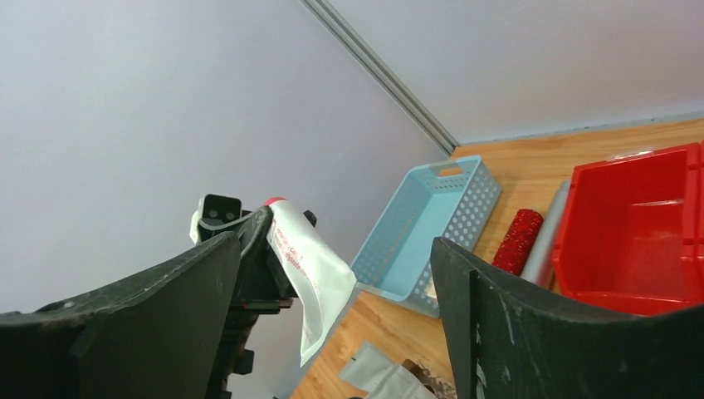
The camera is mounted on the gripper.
Input: Need the closer of pixel (286, 49) and pixel (601, 155) to the camera. Answer in a sentence.
Output: Of pixel (286, 49) and pixel (601, 155), the one in front from the camera's view is pixel (601, 155).
Input: Camera-to-pixel (514, 64) range, in centimeters? Answer in a sentence.
Output: Looking through the camera, pixel (514, 64) is about 59.9 centimeters away.
Input: What depth does the camera see pixel (349, 136) at, in centimeters? Answer in a sentence.
Output: Seen from the camera, pixel (349, 136) lies at a depth of 82.1 centimeters.
